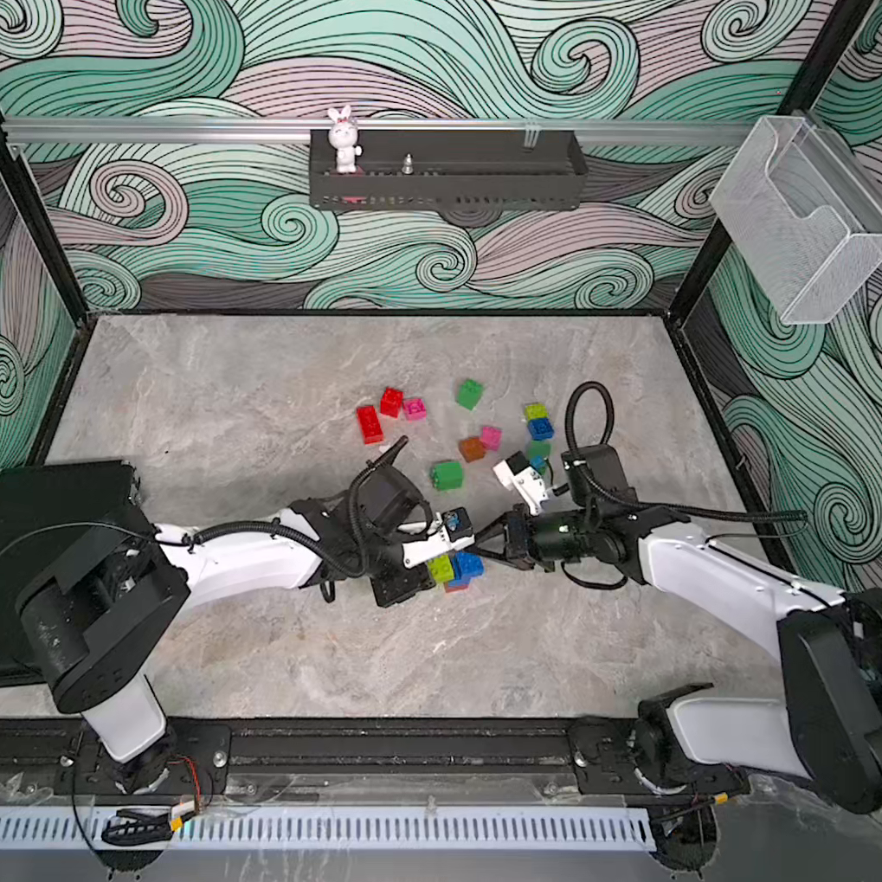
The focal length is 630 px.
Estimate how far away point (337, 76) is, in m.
0.91
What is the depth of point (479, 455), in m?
1.02
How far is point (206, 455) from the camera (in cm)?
103.1
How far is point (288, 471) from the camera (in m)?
1.01
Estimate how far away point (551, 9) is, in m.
0.85
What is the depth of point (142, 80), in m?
0.94
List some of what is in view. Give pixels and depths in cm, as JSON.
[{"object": "white rabbit figurine", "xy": [343, 131], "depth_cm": 90.6}, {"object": "white slotted cable duct", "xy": [63, 827], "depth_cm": 71.0}]
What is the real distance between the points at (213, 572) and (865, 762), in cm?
46.2
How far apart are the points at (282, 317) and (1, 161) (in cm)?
53.1
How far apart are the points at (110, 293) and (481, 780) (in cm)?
102.9
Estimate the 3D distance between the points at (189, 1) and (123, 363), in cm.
60.9
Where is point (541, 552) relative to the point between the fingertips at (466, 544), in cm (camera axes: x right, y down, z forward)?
7.8, -1.1, -7.2
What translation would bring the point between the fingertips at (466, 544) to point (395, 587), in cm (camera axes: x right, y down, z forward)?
-9.9, 3.0, -7.5
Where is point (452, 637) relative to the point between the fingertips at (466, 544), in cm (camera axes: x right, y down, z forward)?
-1.7, 12.7, 0.9
